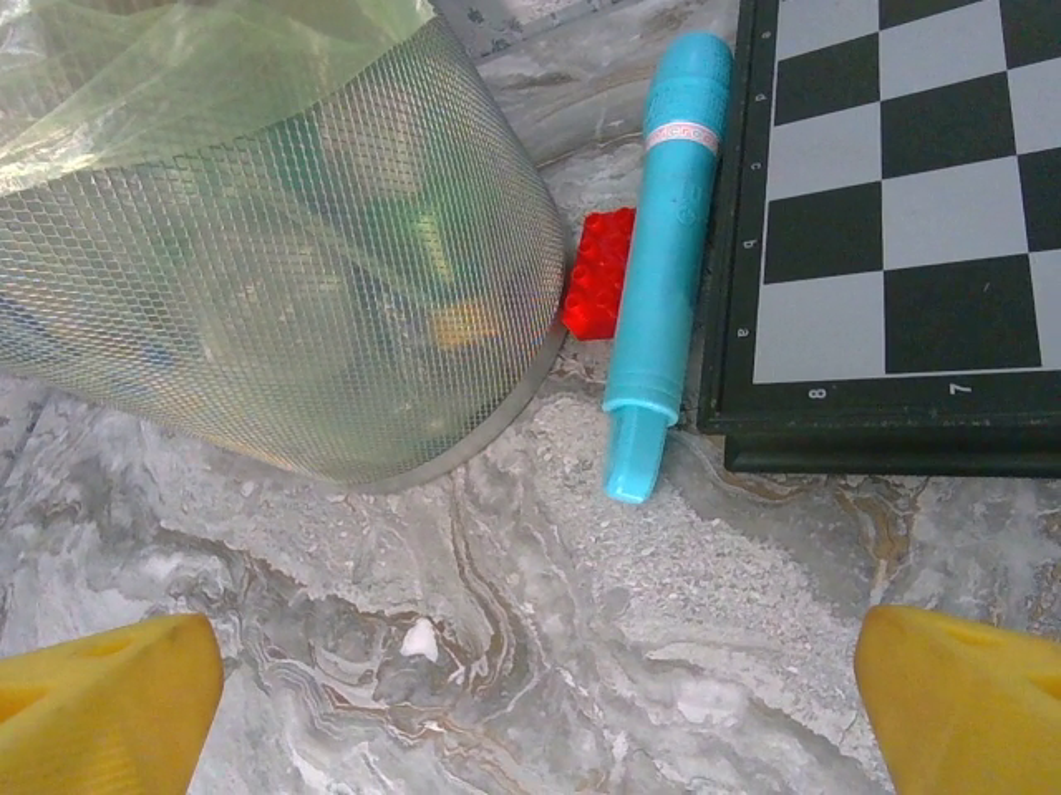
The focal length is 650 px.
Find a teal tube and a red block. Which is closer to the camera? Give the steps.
Teal tube: pixel (667, 249), depth ≈ 28.0 cm
Red block: pixel (597, 275), depth ≈ 31.1 cm
Comparison: 28.0 < 31.1
Closer to the camera: teal tube
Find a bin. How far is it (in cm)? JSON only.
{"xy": [284, 249], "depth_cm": 20.6}
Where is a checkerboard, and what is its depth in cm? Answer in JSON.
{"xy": [896, 217], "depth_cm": 22.4}
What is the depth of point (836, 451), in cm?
22.6
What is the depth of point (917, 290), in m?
0.209
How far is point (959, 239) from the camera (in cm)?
20.9
